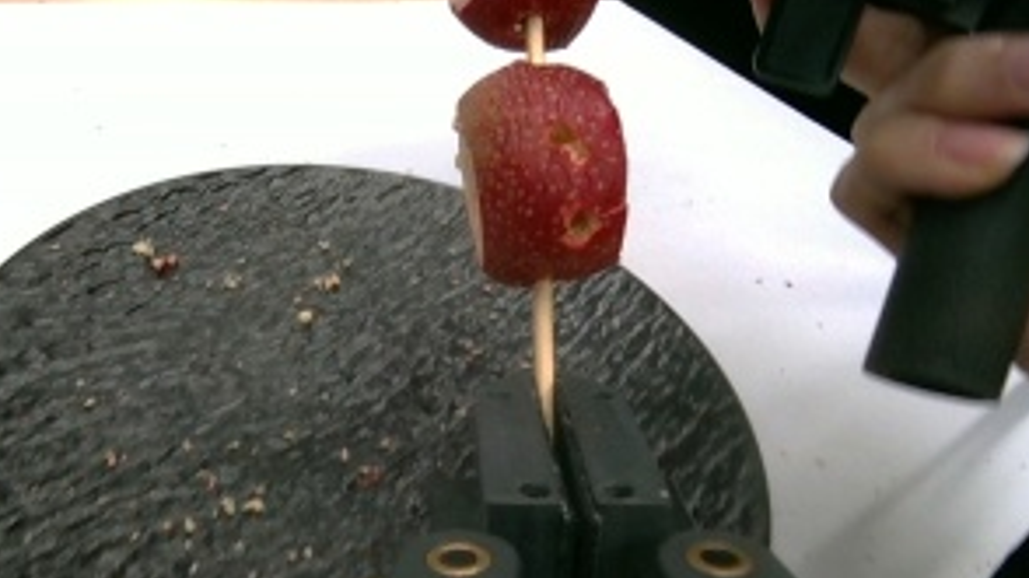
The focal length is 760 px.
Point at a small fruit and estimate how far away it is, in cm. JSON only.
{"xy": [540, 159], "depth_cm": 9.3}
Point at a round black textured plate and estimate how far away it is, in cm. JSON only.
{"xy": [194, 418], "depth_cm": 19.1}
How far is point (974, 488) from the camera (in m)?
0.260
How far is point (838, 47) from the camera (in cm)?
16.0
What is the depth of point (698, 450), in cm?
21.4
